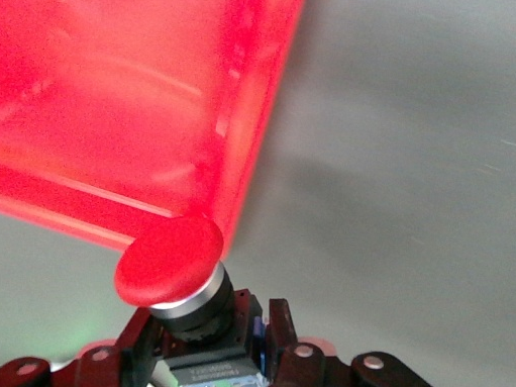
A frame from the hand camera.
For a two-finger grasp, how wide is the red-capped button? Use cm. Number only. 3.7
